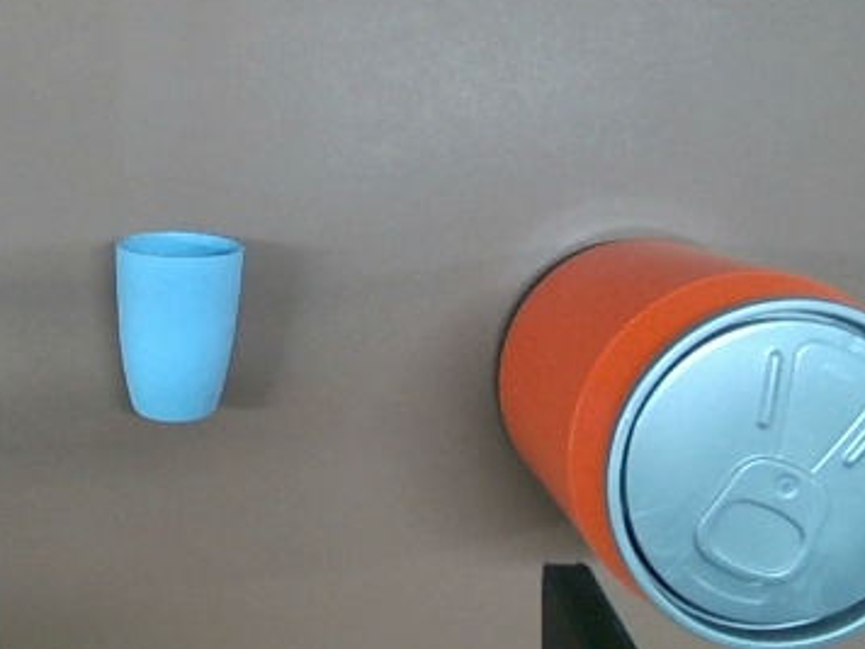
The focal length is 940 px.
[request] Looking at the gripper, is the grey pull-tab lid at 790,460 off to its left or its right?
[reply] Right.
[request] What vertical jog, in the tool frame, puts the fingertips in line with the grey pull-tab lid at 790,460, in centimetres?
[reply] Move 7.2 centimetres down.
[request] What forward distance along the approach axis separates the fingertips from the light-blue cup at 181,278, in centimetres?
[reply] The light-blue cup at 181,278: 39.2 centimetres.
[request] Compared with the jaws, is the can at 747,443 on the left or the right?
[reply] For the can at 747,443, it's right.
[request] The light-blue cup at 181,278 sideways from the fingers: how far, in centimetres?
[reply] That's 7.3 centimetres left.
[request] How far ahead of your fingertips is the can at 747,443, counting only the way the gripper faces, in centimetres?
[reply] Approximately 25.6 centimetres.
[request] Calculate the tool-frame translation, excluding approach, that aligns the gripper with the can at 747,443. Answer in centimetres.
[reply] The gripper should go 20.4 centimetres right and 6.4 centimetres down.
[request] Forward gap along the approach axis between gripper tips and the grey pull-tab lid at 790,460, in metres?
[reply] 0.255 metres forward.
